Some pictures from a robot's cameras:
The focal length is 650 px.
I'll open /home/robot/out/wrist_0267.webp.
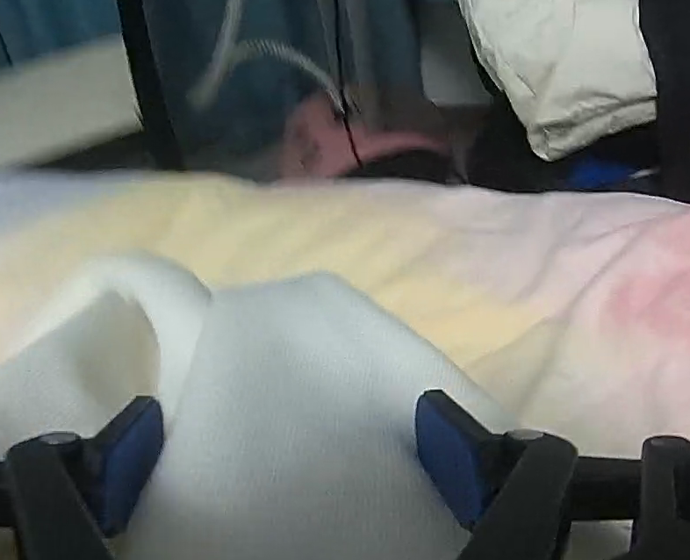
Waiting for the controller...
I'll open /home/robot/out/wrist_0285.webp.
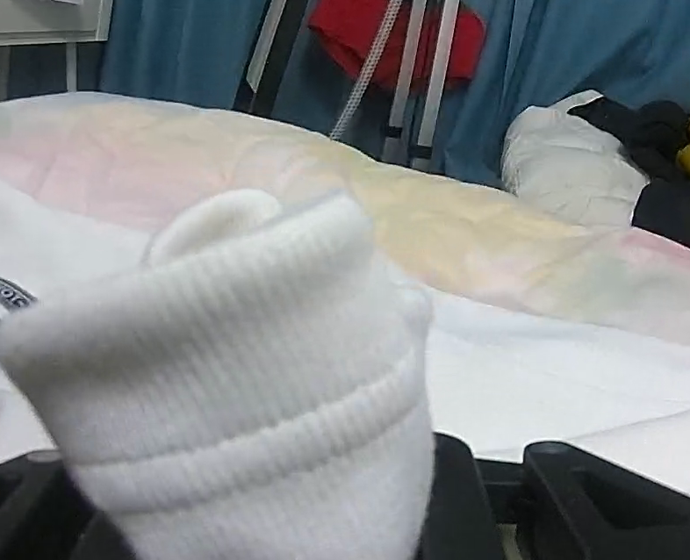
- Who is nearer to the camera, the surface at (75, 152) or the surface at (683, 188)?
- the surface at (75, 152)
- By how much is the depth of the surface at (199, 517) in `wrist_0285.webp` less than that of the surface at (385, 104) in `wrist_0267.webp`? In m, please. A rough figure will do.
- 1.22 meters
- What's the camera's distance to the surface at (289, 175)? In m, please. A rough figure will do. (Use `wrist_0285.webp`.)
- approx. 0.51 meters
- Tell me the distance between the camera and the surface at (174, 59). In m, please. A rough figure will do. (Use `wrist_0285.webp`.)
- approx. 1.79 meters
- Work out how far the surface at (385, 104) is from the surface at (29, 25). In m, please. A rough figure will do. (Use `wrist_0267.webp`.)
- approx. 1.02 meters
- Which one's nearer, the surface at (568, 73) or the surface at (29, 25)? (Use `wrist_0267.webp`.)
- the surface at (568, 73)
